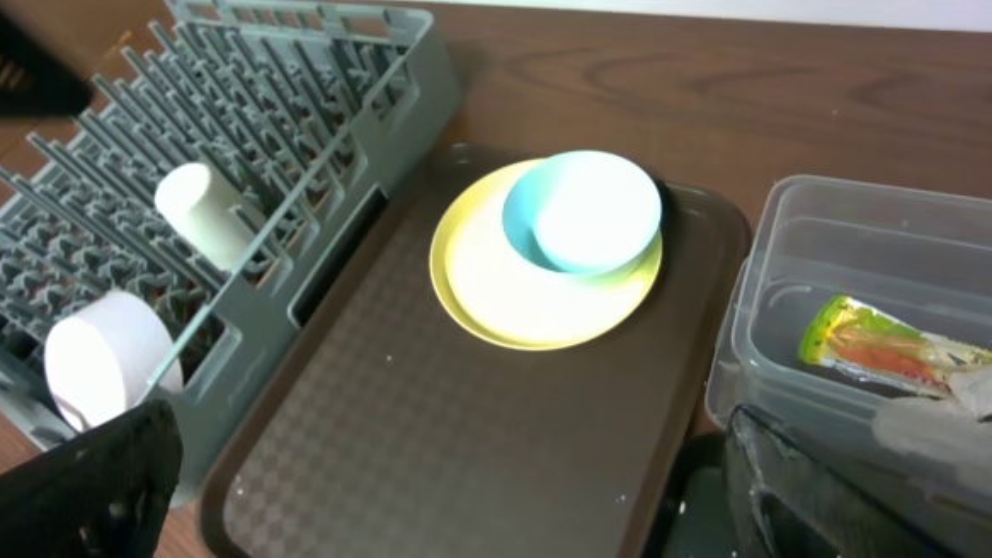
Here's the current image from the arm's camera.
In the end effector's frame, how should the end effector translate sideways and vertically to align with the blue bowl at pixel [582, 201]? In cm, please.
Aligning the claw with the blue bowl at pixel [582, 201] in the tool frame takes 11.5cm to the right and 8.7cm down.
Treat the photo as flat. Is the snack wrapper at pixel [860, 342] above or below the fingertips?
In the photo, the snack wrapper at pixel [860, 342] is above the fingertips.
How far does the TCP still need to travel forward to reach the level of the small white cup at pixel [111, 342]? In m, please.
0.259m in the pointing direction.
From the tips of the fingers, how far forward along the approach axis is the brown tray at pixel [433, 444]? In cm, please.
Estimated 23.1cm.
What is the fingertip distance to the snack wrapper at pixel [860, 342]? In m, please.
The snack wrapper at pixel [860, 342] is 0.351m away.
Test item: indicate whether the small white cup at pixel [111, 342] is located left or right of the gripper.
From what I can see, left.
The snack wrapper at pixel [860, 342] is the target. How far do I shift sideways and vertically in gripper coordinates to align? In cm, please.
It's 25.4cm to the right and 12.0cm down in the gripper's frame.
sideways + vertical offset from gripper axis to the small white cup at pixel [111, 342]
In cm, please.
Shift 24.3cm to the left and 15.5cm down.
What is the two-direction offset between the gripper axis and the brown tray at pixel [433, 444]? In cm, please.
To center the brown tray at pixel [433, 444] on the tool axis, the gripper moves 1.0cm to the left and 22.1cm down.
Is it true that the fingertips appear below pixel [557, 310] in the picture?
Yes.
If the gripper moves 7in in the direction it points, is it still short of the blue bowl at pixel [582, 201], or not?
yes
